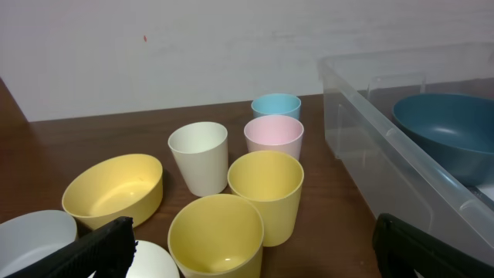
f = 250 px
From the current fingertip position, the white bowl near (40, 232) is reached by moving 24.2 cm left, 15.2 cm down and 14.0 cm forward.
